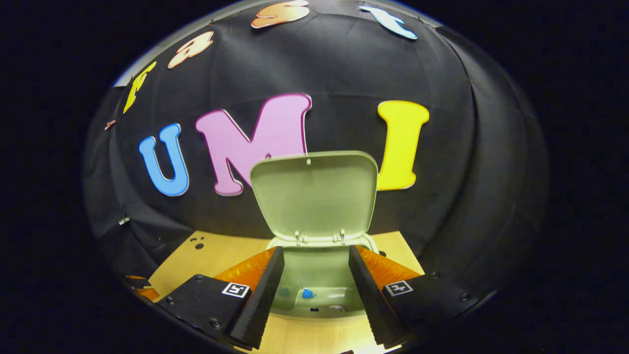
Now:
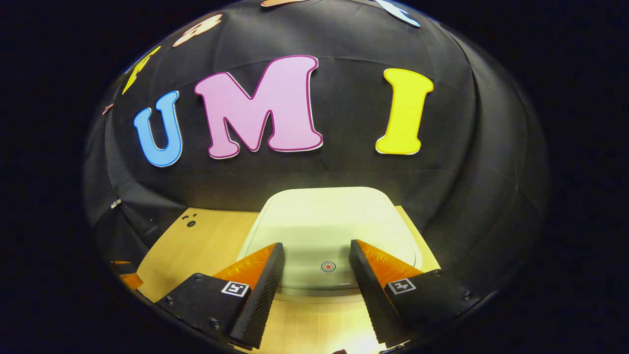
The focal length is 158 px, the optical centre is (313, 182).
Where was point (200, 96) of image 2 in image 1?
[202, 134]
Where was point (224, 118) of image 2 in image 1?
[226, 158]
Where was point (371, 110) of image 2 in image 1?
[365, 149]
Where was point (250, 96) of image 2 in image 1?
[249, 139]
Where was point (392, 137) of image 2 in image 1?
[386, 174]
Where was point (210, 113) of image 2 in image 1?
[213, 153]
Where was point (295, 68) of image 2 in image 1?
[290, 109]
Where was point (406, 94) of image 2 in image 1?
[400, 129]
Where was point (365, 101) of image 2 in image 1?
[359, 140]
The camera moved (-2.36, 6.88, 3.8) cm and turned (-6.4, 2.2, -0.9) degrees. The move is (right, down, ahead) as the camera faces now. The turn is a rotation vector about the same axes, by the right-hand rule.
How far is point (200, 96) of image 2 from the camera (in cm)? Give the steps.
Same point in image 1: (202, 134)
Lens distortion: too large to triangulate
Estimated depth ≈ 29.6 cm
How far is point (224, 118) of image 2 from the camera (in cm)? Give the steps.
Same point in image 1: (226, 158)
Lens distortion: too large to triangulate
Estimated depth ≈ 34.8 cm
